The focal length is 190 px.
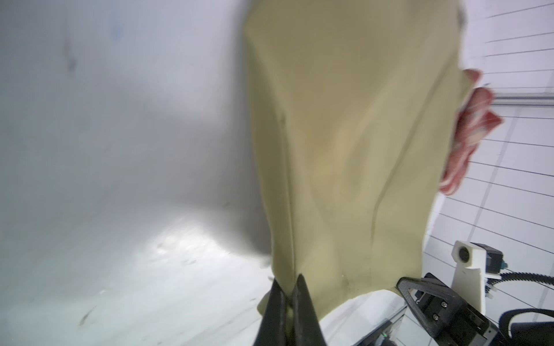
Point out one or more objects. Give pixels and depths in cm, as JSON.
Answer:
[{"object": "plaid skirt", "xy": [467, 134], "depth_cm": 39.1}]

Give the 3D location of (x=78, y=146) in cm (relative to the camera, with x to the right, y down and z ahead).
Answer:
(-7.6, -0.9, 7.2)

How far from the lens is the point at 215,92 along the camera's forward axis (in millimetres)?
96

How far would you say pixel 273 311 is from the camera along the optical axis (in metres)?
0.071

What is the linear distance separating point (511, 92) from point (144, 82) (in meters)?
0.945

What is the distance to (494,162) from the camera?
0.646 metres

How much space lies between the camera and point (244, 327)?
0.537 ft

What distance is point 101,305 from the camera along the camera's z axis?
91mm

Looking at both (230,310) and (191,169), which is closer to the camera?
(191,169)

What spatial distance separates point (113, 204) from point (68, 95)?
0.135ft

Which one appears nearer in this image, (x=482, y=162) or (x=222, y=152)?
(x=222, y=152)

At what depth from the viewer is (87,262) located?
0.084 metres

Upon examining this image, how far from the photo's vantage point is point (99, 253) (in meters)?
0.085

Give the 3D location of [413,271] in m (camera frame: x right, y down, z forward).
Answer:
(0.197, 0.141, 0.298)

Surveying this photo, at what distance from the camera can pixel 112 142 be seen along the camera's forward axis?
78 millimetres

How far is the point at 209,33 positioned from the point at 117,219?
0.289 ft

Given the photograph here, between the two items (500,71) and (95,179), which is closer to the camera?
(95,179)

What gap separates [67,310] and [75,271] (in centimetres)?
1.8
